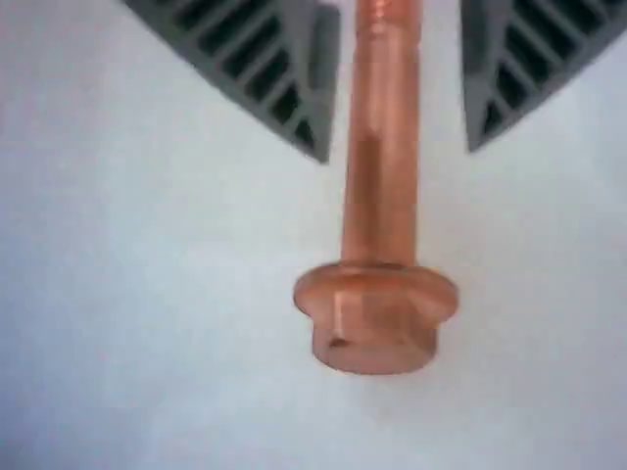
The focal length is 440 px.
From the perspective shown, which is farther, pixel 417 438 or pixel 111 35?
pixel 417 438

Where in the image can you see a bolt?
(377,295)

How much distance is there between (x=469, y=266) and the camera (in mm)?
151

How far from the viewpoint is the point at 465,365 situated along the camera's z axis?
6.58 inches

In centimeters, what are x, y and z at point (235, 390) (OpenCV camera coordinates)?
(-2.6, 6.2, 17.3)

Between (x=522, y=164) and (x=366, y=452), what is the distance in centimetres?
12.8

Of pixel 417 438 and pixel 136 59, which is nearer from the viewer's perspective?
pixel 136 59

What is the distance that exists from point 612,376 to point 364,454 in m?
0.100

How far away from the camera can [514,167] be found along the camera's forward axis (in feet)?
0.449

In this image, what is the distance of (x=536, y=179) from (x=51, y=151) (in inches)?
5.83

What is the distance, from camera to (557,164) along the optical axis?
0.136m

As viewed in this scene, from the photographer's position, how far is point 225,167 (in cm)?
13.7

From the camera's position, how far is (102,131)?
132 millimetres

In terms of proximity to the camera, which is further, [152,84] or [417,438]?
[417,438]

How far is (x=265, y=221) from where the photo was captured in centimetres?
14.4

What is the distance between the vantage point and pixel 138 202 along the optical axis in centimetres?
14.1

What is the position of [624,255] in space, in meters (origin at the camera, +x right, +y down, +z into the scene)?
(0.107, 0.009, 0.148)

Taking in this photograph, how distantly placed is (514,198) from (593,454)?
123mm
